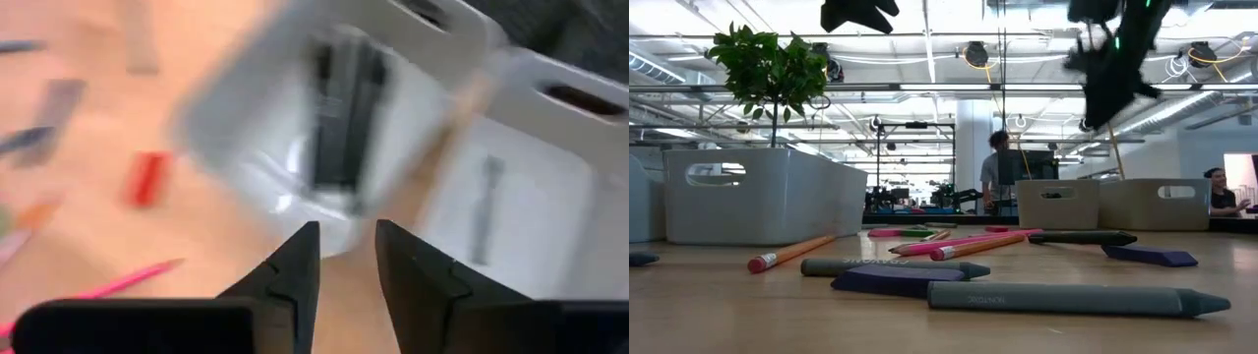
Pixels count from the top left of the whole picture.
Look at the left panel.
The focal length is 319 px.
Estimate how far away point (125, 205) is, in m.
0.278
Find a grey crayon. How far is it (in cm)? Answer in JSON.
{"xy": [486, 211], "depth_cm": 26.2}
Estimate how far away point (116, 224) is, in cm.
27.6
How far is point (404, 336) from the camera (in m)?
0.078
